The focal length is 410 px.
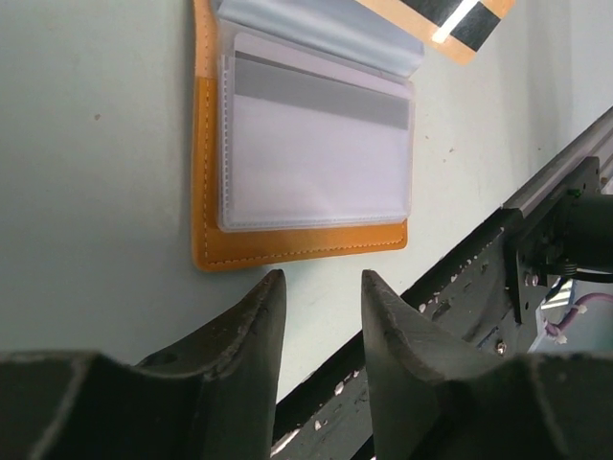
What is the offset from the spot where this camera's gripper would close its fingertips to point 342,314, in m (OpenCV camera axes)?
(0.010, 0.019, 0.030)

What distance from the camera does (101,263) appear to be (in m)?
0.113

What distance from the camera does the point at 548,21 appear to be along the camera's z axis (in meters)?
0.298

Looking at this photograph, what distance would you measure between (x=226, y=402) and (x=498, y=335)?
0.866 ft

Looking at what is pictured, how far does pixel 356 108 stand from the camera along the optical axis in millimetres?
161

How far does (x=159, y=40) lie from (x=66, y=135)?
37 millimetres

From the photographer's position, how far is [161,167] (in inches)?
4.77

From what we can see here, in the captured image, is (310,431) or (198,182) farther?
(310,431)

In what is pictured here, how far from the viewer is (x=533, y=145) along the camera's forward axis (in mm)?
301

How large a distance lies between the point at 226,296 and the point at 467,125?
17.4 centimetres

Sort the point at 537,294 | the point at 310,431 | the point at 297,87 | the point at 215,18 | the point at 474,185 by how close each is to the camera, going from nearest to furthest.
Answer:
the point at 215,18, the point at 297,87, the point at 310,431, the point at 474,185, the point at 537,294

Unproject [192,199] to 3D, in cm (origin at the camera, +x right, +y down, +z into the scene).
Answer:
(-3.4, -0.9, 12.7)

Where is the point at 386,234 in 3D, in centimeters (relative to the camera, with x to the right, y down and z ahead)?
(3.7, 0.2, 18.7)

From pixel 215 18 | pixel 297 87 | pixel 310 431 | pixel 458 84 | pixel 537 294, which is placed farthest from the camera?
pixel 537 294

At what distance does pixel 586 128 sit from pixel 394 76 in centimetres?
33.7

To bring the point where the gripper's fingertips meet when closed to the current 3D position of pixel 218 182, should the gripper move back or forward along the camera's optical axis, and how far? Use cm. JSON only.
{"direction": "back", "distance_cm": 2.2}

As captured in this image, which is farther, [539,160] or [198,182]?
[539,160]

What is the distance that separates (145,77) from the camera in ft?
0.380

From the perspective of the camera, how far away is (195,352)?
0.257 feet

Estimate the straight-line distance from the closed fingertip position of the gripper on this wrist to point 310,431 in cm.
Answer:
6.9

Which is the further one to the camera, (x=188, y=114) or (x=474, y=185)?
(x=474, y=185)

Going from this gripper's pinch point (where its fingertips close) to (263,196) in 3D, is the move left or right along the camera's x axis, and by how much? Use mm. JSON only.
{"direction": "left", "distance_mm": 20}

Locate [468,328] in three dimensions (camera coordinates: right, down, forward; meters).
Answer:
(0.103, 0.062, 0.254)

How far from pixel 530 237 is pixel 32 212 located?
0.957 feet

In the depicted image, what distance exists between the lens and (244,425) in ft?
0.255

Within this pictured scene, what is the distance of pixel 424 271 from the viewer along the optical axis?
219mm

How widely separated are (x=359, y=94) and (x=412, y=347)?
0.364 feet
